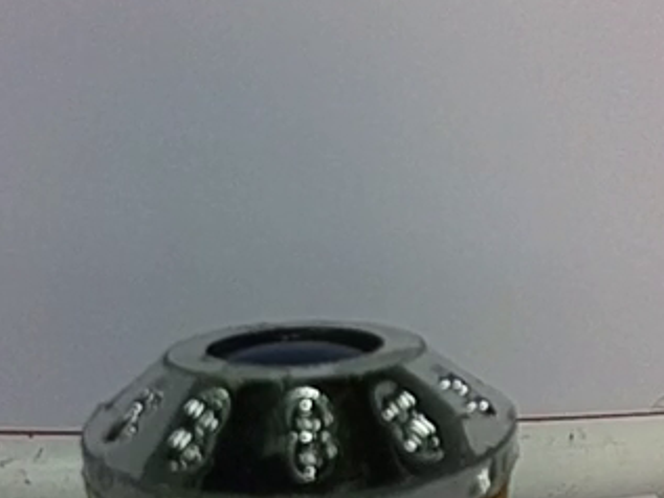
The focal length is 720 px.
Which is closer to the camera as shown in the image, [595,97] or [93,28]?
[595,97]

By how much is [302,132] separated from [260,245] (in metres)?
0.087

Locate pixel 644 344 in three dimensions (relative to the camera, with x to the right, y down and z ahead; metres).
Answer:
(0.226, 0.066, 0.487)

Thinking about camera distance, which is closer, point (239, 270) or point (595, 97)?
point (595, 97)

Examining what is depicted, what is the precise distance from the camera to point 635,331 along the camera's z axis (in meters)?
0.487

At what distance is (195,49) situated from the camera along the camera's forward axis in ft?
1.692

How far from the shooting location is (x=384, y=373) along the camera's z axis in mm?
60

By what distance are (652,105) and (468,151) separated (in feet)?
0.448

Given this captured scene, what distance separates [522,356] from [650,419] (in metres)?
0.314

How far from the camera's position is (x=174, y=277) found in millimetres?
538

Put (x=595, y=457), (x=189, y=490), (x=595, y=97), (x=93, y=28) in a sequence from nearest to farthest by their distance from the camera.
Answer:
(x=189, y=490), (x=595, y=457), (x=595, y=97), (x=93, y=28)

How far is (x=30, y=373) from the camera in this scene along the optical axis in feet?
1.873

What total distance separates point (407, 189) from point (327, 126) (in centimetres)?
7.1

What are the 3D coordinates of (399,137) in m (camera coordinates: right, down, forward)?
(0.047, -0.078, 0.499)

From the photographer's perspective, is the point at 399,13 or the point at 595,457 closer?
the point at 595,457

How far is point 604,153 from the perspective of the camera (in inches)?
18.79

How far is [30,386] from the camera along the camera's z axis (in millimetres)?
572

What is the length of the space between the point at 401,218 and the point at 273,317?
4.66 inches

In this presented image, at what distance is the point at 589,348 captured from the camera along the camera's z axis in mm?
494

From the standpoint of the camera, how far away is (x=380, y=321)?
20.31 inches

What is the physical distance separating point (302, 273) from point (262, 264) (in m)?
0.030

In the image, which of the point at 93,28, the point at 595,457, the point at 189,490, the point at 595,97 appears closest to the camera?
the point at 189,490

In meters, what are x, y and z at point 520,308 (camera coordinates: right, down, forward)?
(0.134, 0.041, 0.499)
